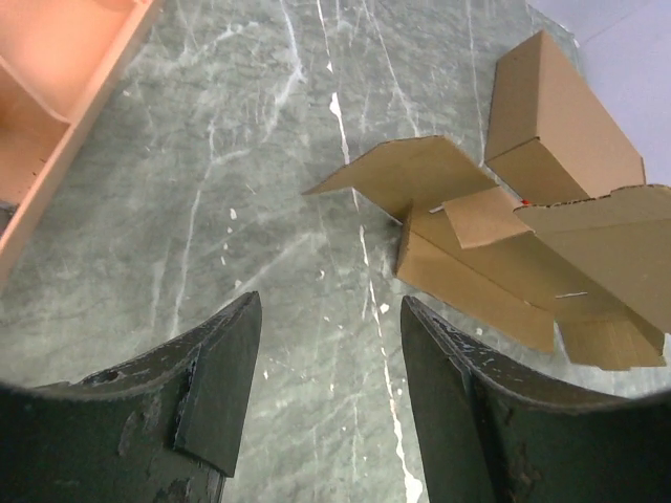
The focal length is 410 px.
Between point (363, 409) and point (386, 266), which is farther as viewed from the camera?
point (386, 266)

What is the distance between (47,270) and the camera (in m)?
0.188

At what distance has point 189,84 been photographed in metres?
0.256

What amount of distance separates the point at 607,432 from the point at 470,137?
0.434 m

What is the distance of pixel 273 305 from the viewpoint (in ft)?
0.825

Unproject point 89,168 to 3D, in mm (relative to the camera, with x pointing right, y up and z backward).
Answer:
(-126, 44, -210)

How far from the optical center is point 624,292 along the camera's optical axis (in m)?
0.234

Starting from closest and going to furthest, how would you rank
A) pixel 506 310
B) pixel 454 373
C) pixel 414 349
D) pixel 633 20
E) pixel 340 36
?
1. pixel 454 373
2. pixel 414 349
3. pixel 340 36
4. pixel 506 310
5. pixel 633 20

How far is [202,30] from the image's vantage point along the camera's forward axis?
272 mm

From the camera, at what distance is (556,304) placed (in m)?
0.392

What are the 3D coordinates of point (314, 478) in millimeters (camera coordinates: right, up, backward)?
(-12, -131, -238)

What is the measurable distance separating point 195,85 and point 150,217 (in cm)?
9.5

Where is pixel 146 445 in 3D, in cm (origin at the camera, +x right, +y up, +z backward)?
(-3.0, -3.0, -6.5)

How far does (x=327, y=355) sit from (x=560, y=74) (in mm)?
432

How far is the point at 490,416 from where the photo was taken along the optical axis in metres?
0.072

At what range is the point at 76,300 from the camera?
0.630ft

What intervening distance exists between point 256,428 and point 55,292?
12.3 centimetres

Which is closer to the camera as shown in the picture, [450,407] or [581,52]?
[450,407]

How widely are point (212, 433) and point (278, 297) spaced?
0.162m

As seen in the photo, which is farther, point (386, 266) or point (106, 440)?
point (386, 266)

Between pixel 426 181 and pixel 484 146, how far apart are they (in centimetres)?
21.9

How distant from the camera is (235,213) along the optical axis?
0.253m

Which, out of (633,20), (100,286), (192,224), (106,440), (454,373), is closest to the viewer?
(106,440)
